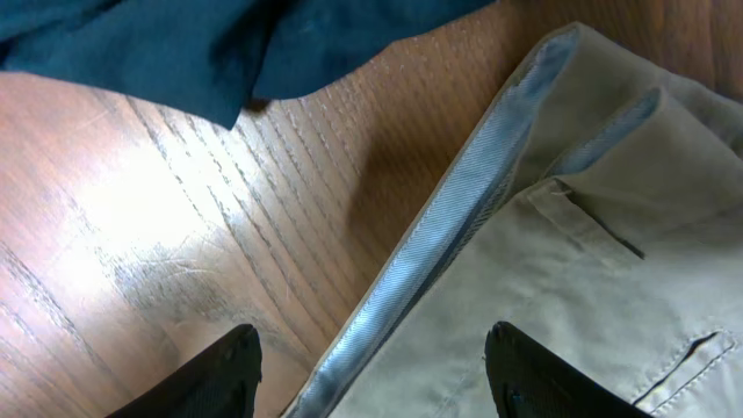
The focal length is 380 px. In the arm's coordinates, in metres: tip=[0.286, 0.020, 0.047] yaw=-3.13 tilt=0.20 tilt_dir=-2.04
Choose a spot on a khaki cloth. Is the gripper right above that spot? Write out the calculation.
Khaki cloth: pixel (599, 261)
Spot straight below the gripper: (358, 251)
Error right in the picture ≈ 0.101 m
Error up in the picture ≈ -0.004 m
Picture right, in the arm's axes = (cos(yaw), sin(yaw)) = (cos(-3.13), sin(-3.13)) = (-1.000, -0.012)
Picture up, in the arm's axes = (-sin(yaw), cos(yaw)) = (0.012, -1.000)
Move = error right × picture right + error up × picture up = 0.101 × (-1.000, -0.012) + (-0.004) × (0.012, -1.000) = (-0.101, 0.003) m
Goal = tip + move = (0.286, 0.020) + (-0.101, 0.003) = (0.185, 0.023) m
Length of the move = √((-0.101)² + 0.003²) = 0.101 m
Lined up (within 0.02 m)? 0.101 ≥ 0.02, so no
